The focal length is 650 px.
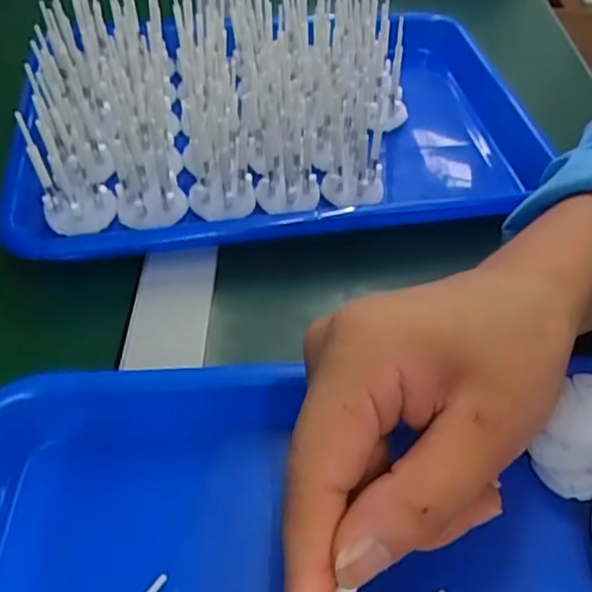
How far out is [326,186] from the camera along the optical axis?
39.8 cm

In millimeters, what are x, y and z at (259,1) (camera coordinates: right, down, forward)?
(-26, -217, 476)

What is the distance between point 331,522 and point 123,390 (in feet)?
0.44

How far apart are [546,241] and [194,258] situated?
0.20 meters

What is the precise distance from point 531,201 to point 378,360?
164mm

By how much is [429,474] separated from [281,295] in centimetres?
19.3

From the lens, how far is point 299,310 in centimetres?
35.7

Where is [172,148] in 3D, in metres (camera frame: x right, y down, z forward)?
(-0.076, -0.094, 0.420)

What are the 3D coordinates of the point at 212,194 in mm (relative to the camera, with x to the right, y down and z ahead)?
(-48, -61, 395)

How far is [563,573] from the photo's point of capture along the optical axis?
262 millimetres

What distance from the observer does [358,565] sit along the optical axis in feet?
0.59

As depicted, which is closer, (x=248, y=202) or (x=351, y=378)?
(x=351, y=378)

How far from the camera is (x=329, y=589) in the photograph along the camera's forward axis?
0.18 meters

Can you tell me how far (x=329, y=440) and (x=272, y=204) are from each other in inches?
9.10

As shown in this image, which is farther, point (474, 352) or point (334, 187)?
point (334, 187)

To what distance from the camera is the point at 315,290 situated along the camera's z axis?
367 millimetres

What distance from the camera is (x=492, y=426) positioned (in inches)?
7.50

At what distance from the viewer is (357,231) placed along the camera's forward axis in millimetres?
391

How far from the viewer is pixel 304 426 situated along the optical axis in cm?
19.1

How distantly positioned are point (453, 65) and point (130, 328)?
35.6 centimetres
